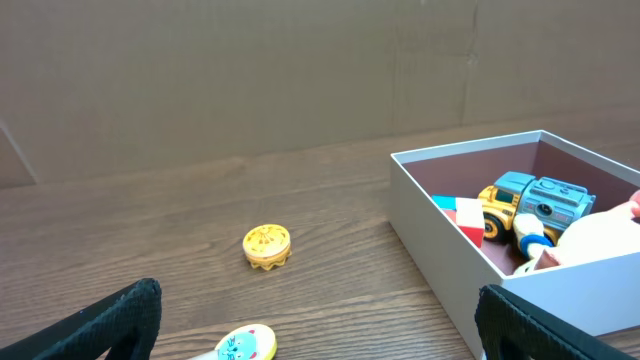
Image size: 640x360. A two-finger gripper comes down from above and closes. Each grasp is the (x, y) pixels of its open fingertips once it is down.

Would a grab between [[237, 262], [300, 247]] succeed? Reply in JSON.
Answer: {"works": true}

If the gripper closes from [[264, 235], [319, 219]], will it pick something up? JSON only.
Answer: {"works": false, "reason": "finger_hits_object"}

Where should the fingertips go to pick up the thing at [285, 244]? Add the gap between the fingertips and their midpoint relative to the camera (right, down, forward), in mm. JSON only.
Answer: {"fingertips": [[237, 260], [300, 245]], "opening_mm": 70, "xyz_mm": [-57, 79, 358]}

